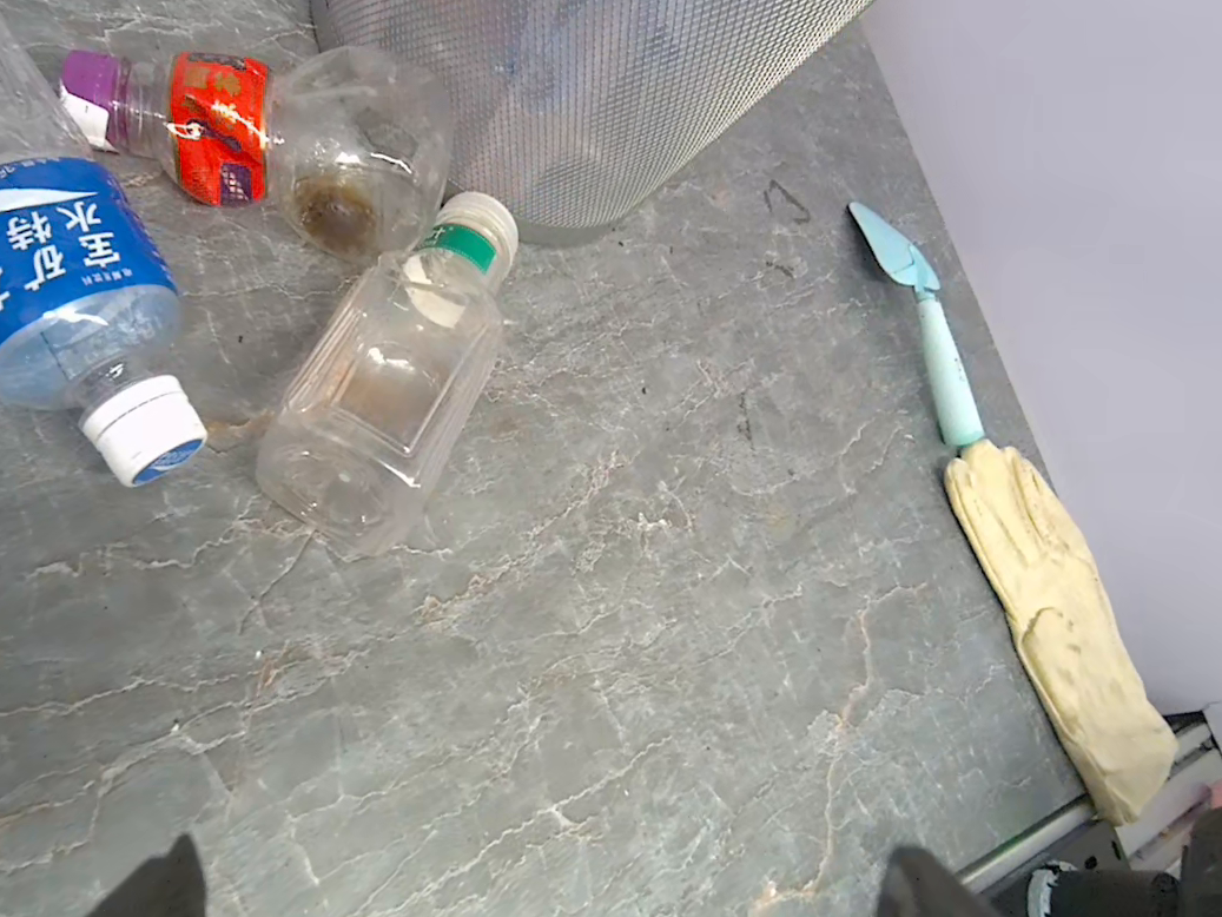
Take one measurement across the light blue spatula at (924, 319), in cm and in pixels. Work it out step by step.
Physical size ≈ 17.2 cm
Opposite edges: (884, 219), (974, 442)
Size in the image = √((974 − 884)² + (442 − 219)²) = 240 px
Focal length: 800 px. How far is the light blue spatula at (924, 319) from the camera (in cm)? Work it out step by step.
Distance = focal length × physical size ÷ size in the image = 800 × 17.2 ÷ 240 = 57.3 cm
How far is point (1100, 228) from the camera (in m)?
0.693
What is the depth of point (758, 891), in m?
0.358
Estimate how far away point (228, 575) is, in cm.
28.7
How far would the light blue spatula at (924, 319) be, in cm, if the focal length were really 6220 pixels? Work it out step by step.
Distance = focal length × physical size ÷ size in the image = 6220 × 17.2 ÷ 240 = 445.8 cm
